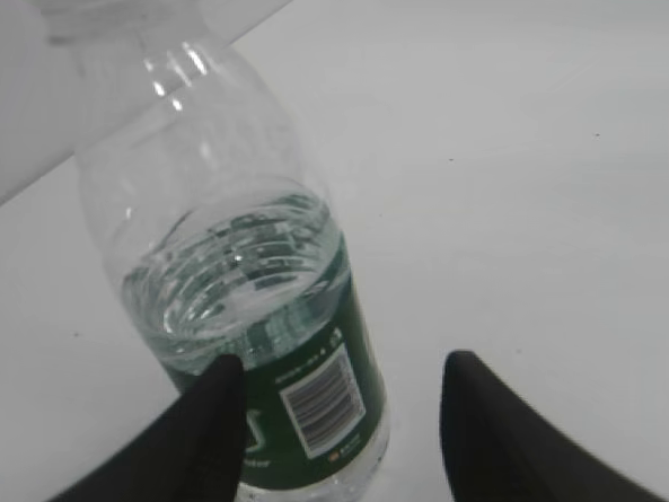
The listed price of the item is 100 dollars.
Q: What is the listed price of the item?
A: 100 dollars
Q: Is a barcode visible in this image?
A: Yes, a barcode is visible.
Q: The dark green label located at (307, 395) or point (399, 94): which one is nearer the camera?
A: The dark green label located at (307, 395).
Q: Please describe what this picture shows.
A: The picture shows a clear plastic bottle with a dark green label, partly filled with clear liquid, on a plain pale surface, with two dark, blurred gripper fingers at the lower edge.
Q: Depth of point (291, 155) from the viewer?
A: 37.3 centimeters.
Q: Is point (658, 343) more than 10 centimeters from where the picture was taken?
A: Yes.
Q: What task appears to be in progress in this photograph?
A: A gripper appears to be positioned to grasp a bottle.
